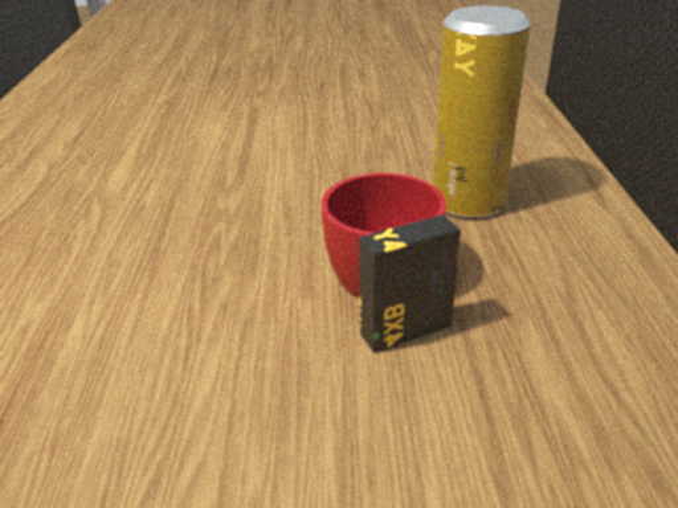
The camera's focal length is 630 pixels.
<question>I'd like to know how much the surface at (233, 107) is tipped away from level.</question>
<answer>0°.</answer>
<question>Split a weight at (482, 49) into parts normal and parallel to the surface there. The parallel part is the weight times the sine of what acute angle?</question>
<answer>90°.</answer>
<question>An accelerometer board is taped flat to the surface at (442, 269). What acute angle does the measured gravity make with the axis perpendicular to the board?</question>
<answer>90°.</answer>
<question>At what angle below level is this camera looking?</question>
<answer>35°.</answer>
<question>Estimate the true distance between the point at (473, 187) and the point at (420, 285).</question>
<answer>12.9 centimetres.</answer>
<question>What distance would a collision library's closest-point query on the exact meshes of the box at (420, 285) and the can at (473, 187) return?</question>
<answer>10.1 centimetres.</answer>
